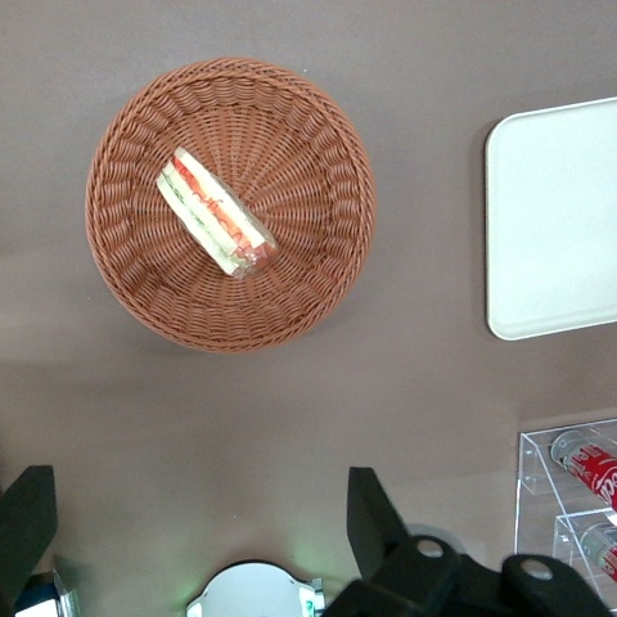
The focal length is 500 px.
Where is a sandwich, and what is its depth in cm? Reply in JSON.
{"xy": [214, 212], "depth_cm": 45.9}
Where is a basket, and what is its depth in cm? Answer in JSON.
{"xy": [323, 277], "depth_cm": 55.0}
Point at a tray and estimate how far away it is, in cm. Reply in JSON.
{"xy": [573, 244], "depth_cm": 59.1}
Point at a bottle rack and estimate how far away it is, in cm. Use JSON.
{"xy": [600, 482], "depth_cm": 59.3}
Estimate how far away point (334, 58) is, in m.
0.514
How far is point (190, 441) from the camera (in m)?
0.642
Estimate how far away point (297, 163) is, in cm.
53.2
